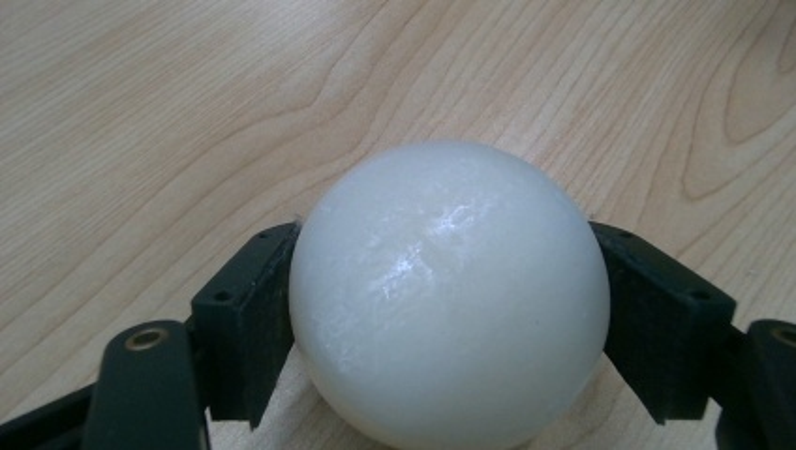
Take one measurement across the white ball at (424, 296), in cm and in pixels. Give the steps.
True size ≈ 6.0 cm
Edge pixels: (291, 296), (609, 296)
Apparent size = 609 - 291 = 318 px
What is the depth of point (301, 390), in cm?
10.8
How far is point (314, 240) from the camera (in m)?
0.078
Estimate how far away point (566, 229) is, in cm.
7.6
